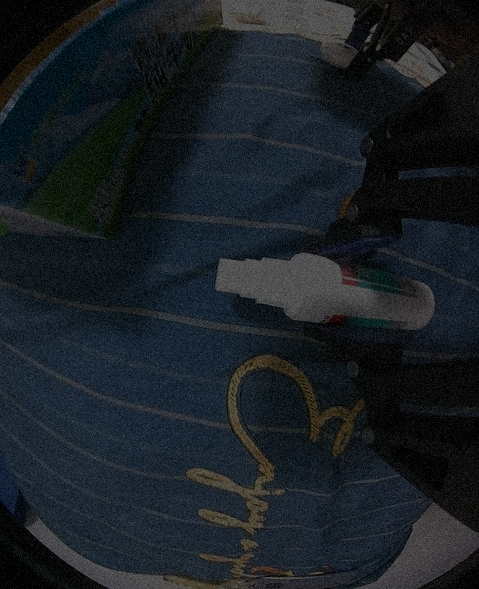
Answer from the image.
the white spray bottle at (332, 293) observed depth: 86 mm
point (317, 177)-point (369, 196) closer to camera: point (369, 196)
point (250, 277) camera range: 85 mm
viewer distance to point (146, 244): 109 mm
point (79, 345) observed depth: 106 mm
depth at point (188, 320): 109 mm
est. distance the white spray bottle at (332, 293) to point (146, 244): 94 mm
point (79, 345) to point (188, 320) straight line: 75 mm
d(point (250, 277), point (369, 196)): 53 mm
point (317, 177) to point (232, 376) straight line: 118 mm
